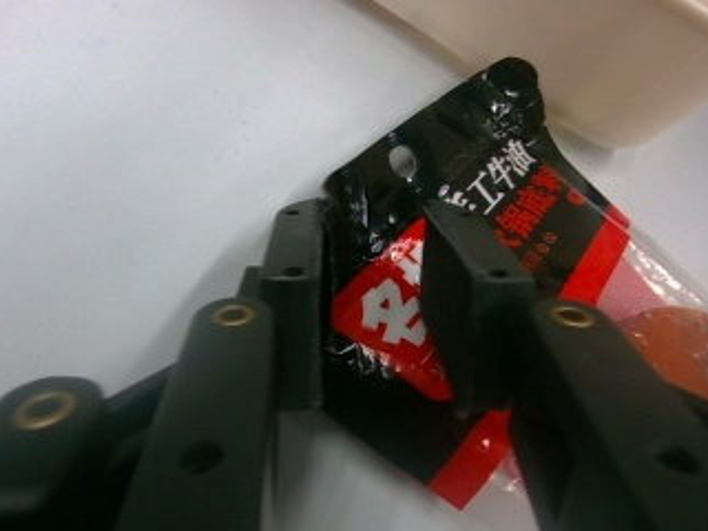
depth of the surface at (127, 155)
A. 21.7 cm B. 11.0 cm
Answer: B
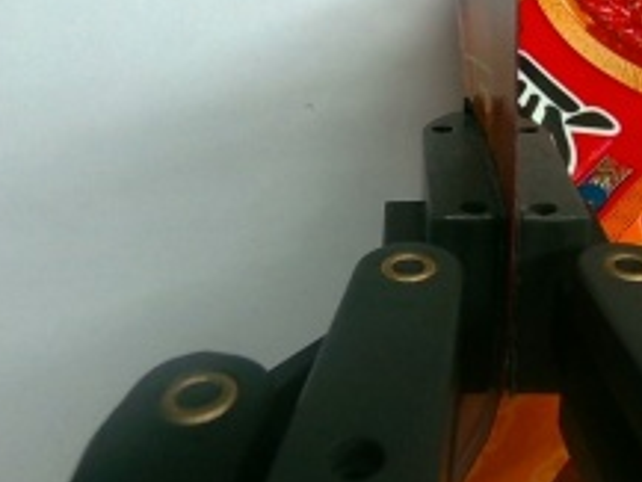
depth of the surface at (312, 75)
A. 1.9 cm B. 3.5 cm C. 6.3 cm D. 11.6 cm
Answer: D
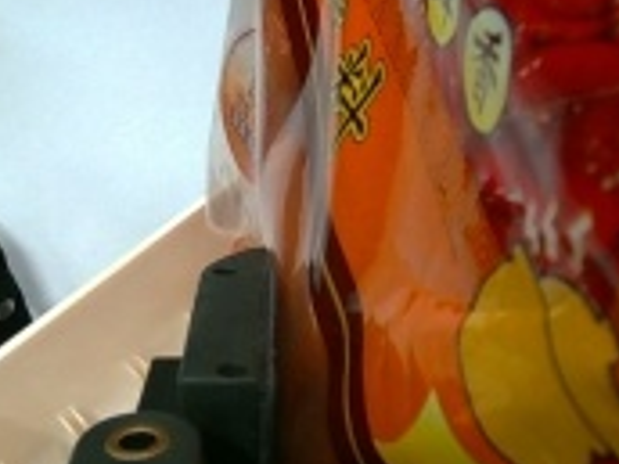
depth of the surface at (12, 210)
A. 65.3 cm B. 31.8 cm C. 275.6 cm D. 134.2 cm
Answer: B
